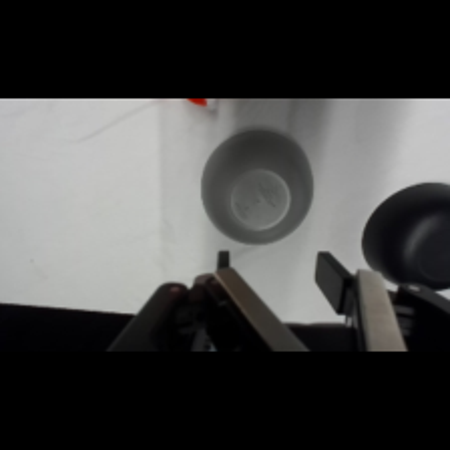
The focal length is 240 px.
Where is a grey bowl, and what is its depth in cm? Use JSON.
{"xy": [258, 185], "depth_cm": 33.9}
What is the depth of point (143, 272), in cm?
45.2
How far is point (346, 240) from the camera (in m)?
0.414
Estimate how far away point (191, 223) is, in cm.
41.5
